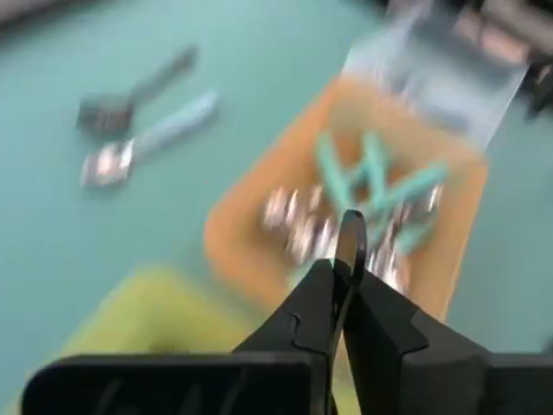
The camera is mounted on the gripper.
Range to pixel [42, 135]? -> approximately 14.2 inches
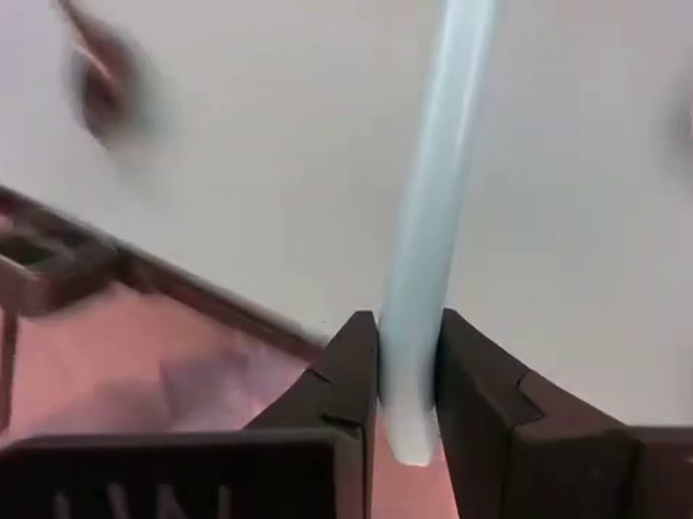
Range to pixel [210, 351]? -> approximately 9.8 inches
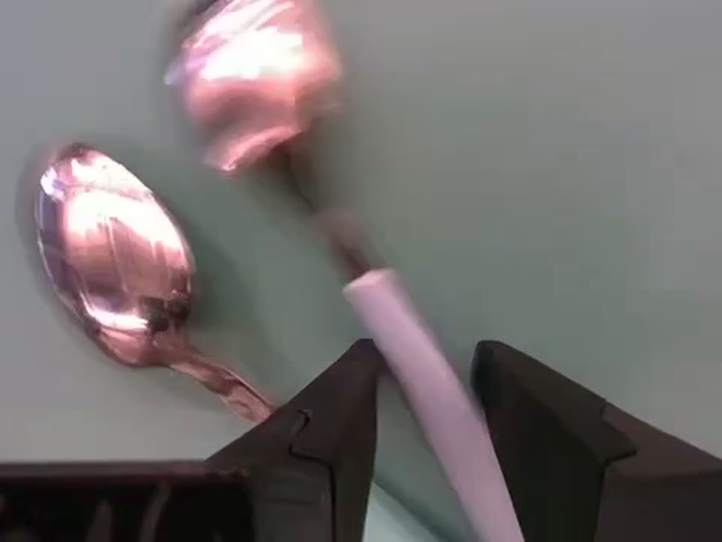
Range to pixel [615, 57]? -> approximately 3.0 inches
